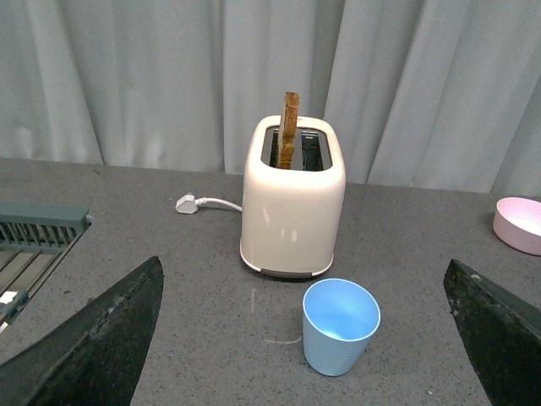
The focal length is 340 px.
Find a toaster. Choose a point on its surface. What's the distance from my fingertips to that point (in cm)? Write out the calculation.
Where the fingertips would meet: pixel (304, 269), depth ≈ 10.2 cm
Toaster: pixel (292, 206), depth ≈ 40.9 cm
Forward = object depth - fingertip depth = 40.9 - 10.2 = 30.7 cm
Right of the fingertips ≈ 1.6 cm
Down from the fingertips ≈ -2.0 cm
Straight-line distance = sqrt(forward^2 + right^2 + down^2) = sqrt(30.7^2 + 1.6^2 + (-2.0)^2) = 30.8 cm
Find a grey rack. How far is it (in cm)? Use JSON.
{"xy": [38, 233], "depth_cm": 59.1}
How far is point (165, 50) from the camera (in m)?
0.610
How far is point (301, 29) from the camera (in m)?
0.571
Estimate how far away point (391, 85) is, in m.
0.618
